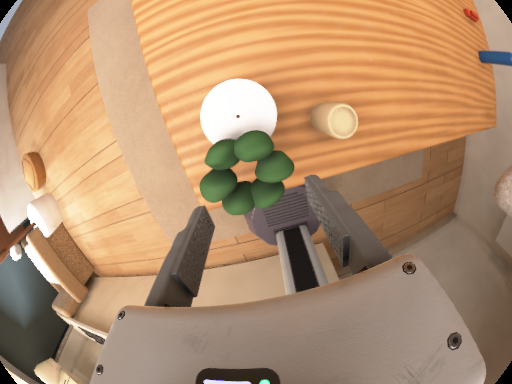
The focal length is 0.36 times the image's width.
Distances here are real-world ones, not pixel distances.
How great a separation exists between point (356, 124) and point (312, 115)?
11.3cm

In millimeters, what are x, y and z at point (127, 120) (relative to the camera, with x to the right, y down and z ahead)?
(-916, -510, 1027)

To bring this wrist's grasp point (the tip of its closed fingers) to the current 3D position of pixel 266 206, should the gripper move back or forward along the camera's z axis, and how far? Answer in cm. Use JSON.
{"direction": "forward", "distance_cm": 15.7}

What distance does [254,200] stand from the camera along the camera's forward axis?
313 millimetres

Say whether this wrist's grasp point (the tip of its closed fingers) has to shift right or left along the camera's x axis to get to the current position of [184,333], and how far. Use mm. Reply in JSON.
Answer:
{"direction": "left", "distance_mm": 20}

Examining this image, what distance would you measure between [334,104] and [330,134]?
62 mm

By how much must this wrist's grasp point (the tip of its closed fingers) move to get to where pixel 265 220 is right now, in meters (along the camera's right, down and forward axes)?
(0.058, 0.169, 0.982)

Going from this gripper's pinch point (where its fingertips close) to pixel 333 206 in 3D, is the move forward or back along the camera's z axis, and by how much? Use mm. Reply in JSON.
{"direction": "back", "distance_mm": 57}

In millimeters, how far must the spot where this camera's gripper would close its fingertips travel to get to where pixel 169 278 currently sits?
89

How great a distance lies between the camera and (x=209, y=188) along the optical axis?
286 mm

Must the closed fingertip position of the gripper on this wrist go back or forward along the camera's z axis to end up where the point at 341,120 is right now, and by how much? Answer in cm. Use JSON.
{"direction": "forward", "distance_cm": 17.7}

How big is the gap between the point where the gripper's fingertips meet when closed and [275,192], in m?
0.155

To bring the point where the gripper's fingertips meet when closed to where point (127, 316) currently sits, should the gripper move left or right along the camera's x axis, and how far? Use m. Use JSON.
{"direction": "left", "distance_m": 0.046}

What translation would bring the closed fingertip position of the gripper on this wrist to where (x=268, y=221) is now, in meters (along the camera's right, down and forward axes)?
(0.077, 0.175, 0.985)

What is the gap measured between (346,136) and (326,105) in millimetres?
78

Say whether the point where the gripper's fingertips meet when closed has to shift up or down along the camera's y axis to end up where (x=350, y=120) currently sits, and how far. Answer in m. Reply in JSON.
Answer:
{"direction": "up", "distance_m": 0.152}

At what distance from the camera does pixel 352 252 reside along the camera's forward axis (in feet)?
0.229

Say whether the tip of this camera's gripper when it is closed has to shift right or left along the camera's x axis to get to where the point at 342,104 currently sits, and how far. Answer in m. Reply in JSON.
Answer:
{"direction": "right", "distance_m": 0.167}

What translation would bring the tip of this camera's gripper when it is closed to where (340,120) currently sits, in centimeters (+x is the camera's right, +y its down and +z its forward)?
(16.8, -14.9, 17.7)

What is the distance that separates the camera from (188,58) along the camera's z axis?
34.1 cm
